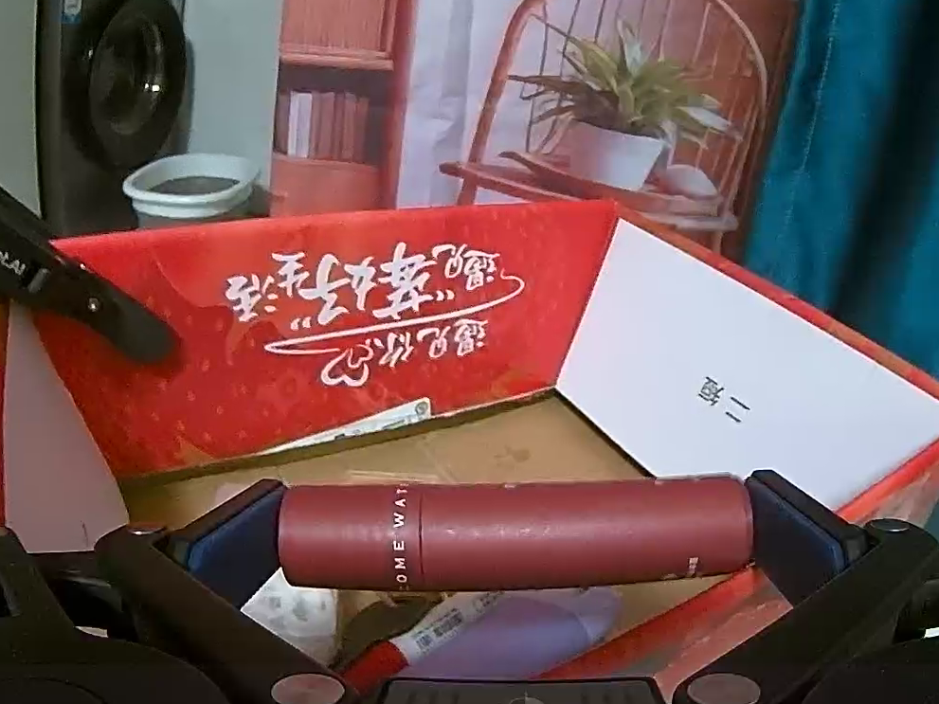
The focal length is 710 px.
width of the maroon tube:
19mm.
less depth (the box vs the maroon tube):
The maroon tube.
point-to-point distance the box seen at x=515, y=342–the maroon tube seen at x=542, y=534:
285mm.
